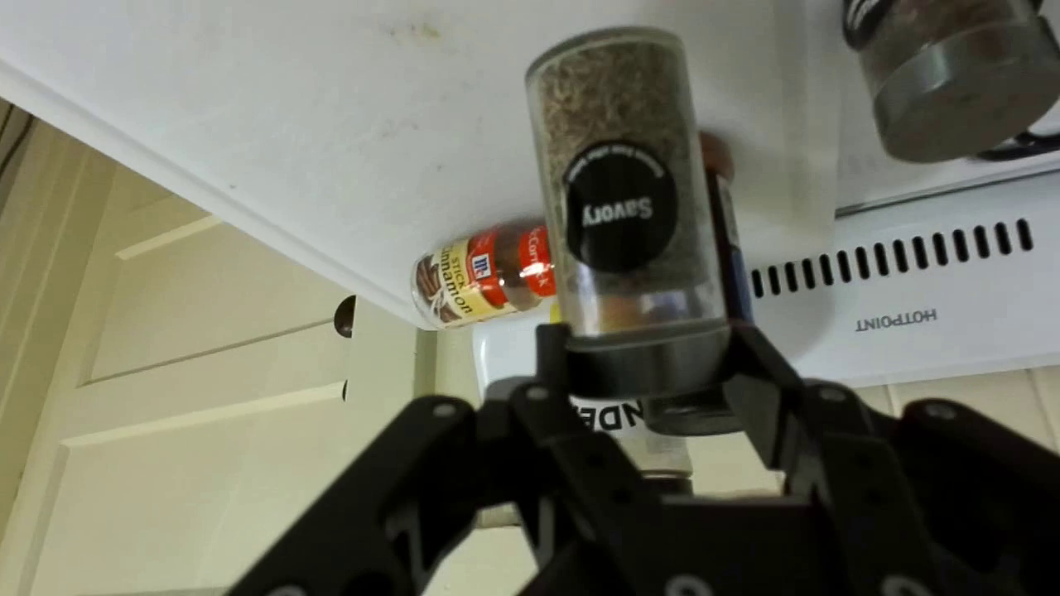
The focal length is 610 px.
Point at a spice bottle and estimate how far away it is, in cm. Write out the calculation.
Location: (484, 280)
Edge pixels: (472, 236), (492, 317)
Size in pixels = √((492 − 472)² + (317 − 236)²) = 83 px
Physical size ≈ 4.3 cm
Distance = focal length × physical size / size in pixels = 610 × 4.3 / 83 = 31.6 cm
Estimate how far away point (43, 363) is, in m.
1.153
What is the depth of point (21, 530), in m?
1.033
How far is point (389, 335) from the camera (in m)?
0.643
